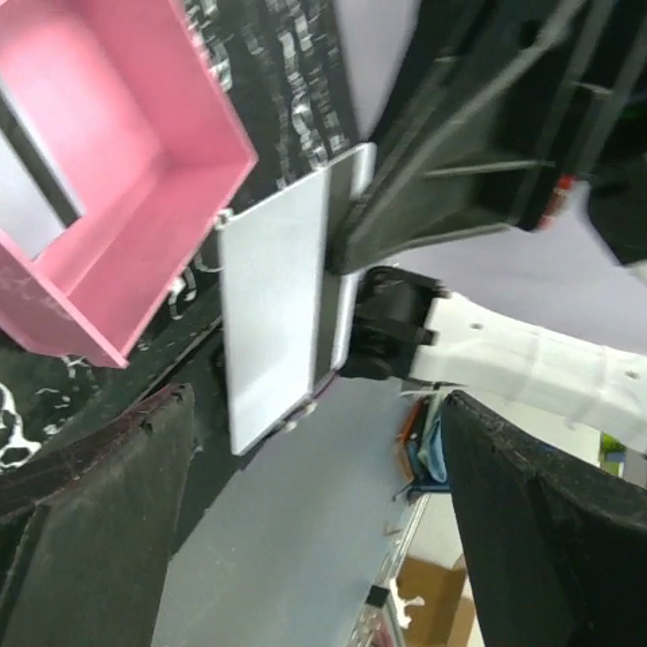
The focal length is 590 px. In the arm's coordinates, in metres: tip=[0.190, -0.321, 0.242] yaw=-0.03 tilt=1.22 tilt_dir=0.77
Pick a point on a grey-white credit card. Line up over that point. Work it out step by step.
Grey-white credit card: pixel (289, 302)
Going straight down, the gripper lands at: (246, 389)
Error right in the picture ≈ 0.004 m
Error up in the picture ≈ 0.024 m
Picture right, in the arm's axes = (cos(yaw), sin(yaw)) = (cos(-0.03), sin(-0.03)) = (1.000, -0.030)
Picture up, in the arm's axes = (-sin(yaw), cos(yaw)) = (0.030, 1.000)
Move = error right × picture right + error up × picture up = 0.004 × (1.000, -0.030) + 0.024 × (0.030, 1.000) = (0.005, 0.024) m
New position = tip + move = (0.190, -0.321) + (0.005, 0.024) = (0.195, -0.297) m
Distance to move = √(0.005² + 0.024²) = 0.025 m
Lined up before the move (within 0.02 m)? 0.025 ≥ 0.02, so no
